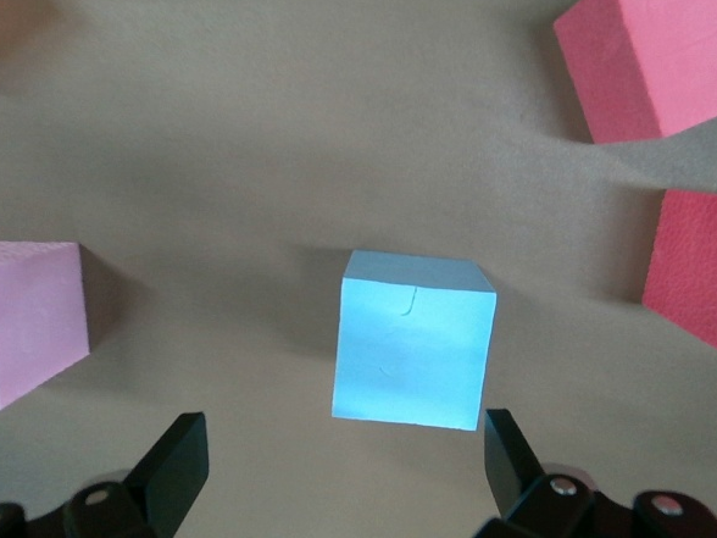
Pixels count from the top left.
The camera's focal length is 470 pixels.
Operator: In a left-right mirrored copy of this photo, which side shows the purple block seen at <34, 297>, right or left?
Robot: Right
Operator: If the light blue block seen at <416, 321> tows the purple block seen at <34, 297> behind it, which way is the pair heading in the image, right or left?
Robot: Right
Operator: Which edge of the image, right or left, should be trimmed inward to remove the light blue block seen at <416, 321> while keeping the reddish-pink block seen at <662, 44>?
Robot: Left
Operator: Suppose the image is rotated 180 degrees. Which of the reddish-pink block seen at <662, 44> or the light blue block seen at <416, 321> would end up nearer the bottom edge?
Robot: The reddish-pink block
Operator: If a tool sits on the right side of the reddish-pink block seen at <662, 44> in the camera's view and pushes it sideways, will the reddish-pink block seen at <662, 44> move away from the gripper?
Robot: No
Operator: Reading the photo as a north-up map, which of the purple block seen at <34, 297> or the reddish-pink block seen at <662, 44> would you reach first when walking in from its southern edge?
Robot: The purple block
